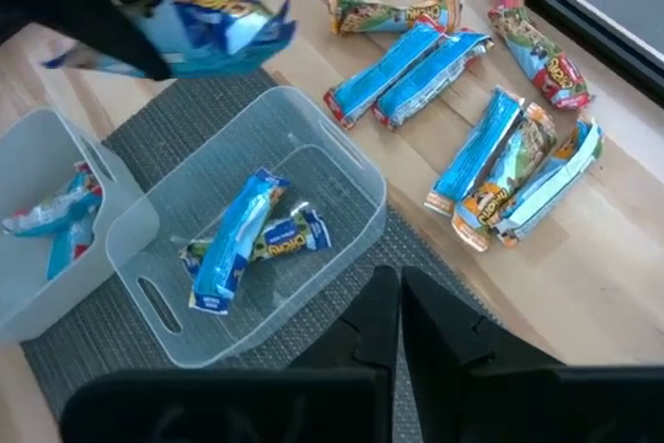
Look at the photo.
**Longest side of the blue wrapper at [434, 74] — how long (cm)?**
12.1 centimeters

**Grasp planning: width of the blue wrapper at [434, 74] (cm)?**
3.2 centimeters

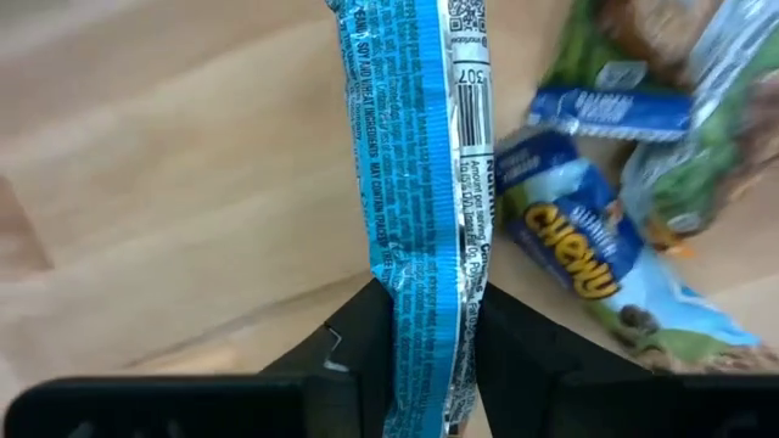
**Grasp planning: width of the Chewy bar at [639, 116] (cm)?**
1.3 centimeters

